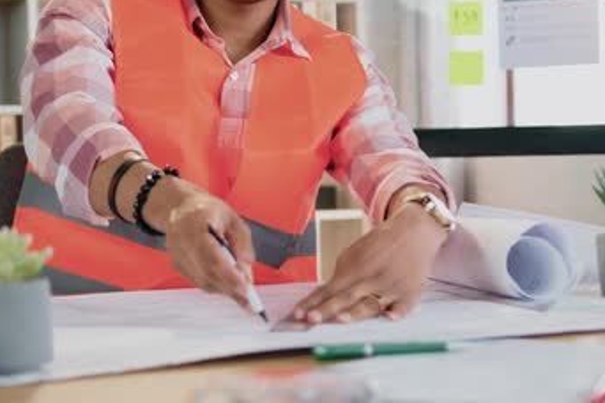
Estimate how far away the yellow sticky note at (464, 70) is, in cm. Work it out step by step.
Opposite edges: (448, 68), (484, 68)
Real size ≈ 6.6 cm
Size in pixels = 484 - 448 = 36 px
Focal length ≈ 1110 px
Distance = focal length · real size / size in pixels = 1110 · 6.6 / 36 = 203.5 cm
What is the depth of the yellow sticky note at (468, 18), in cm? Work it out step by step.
Opposite edges: (448, 18), (483, 18)
Real size ≈ 6.5 cm
Size in pixels = 483 - 448 = 35 px
Distance = focal length · real size / size in pixels = 1110 · 6.5 / 35 = 206.1 cm
